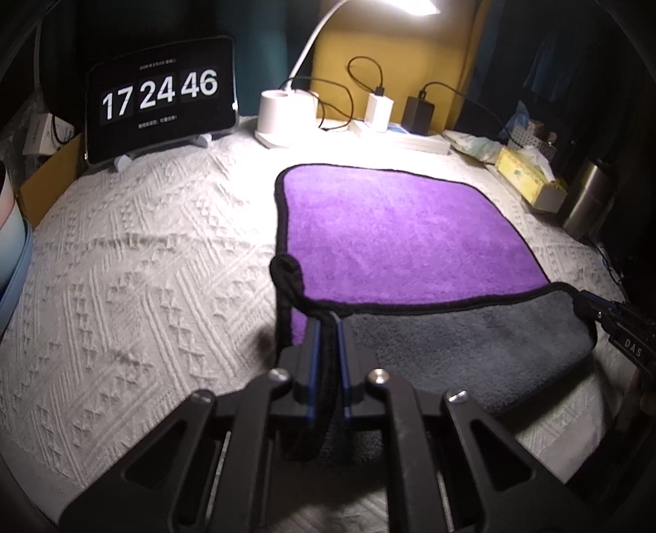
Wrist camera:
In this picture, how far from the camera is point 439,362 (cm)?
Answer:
Depth: 13.4 cm.
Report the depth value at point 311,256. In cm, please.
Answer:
19.0 cm from the camera.
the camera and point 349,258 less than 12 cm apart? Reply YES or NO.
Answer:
NO.
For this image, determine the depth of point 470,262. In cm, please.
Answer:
Point 470,262 sits about 21.3 cm away.
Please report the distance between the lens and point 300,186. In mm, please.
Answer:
I'd estimate 256 mm.
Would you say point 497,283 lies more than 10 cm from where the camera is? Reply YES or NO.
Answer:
YES.
